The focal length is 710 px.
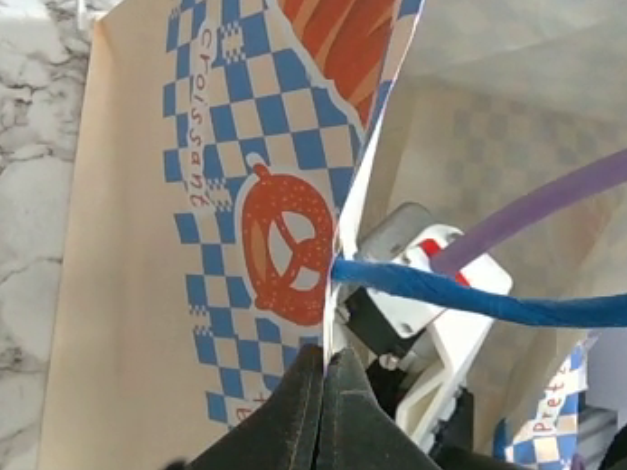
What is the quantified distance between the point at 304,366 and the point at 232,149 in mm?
92

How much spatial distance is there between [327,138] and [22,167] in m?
0.209

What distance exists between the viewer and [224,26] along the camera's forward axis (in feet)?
0.691

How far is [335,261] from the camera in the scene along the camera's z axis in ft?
0.516

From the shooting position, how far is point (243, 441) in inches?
3.68

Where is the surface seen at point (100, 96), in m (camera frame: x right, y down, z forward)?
(-0.097, -0.063, 0.335)

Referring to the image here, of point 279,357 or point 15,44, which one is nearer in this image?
point 279,357

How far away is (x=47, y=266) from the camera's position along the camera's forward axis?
1.095ft

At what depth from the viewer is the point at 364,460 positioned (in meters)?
0.085

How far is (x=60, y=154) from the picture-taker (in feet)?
1.107

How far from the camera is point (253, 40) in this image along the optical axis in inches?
7.71

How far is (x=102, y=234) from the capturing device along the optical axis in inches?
13.19

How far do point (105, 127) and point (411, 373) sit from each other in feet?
0.658

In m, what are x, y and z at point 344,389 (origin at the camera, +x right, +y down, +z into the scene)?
(0.005, 0.025, 0.115)

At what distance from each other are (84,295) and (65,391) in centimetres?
4.6

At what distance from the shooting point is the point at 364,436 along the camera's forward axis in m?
0.093

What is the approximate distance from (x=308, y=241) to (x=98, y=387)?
8.09 inches

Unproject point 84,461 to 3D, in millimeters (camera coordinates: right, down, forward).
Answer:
(-109, 108, 336)
